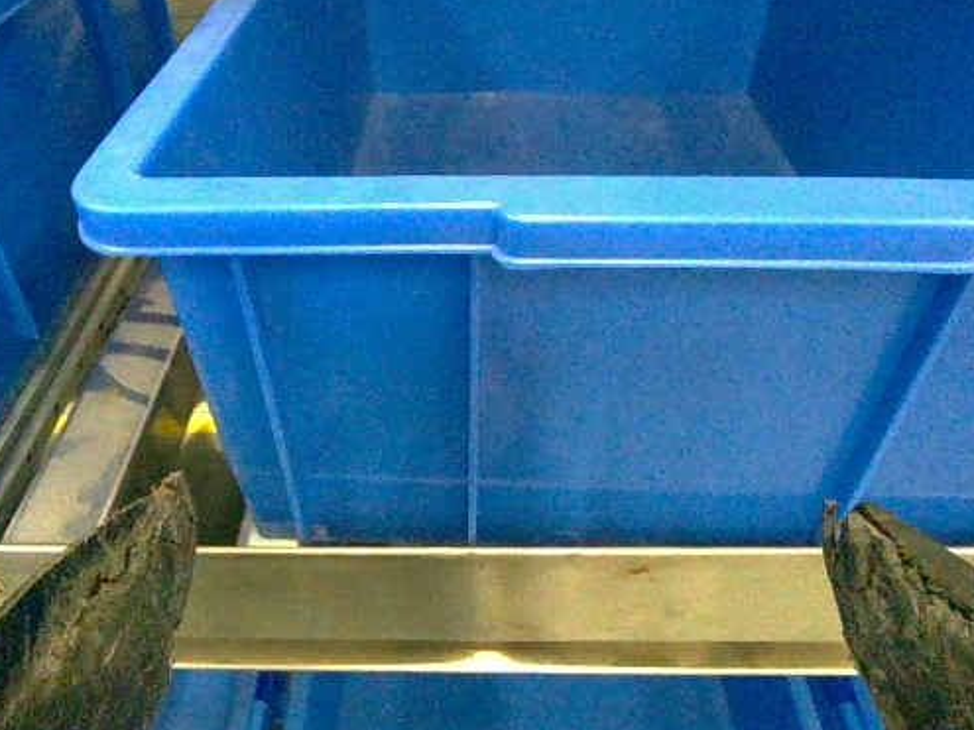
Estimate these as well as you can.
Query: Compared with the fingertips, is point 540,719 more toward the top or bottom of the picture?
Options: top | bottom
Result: bottom
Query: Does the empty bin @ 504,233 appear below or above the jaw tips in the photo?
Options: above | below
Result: above
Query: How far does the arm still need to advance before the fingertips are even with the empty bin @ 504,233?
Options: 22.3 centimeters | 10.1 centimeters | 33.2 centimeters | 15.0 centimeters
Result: 10.1 centimeters
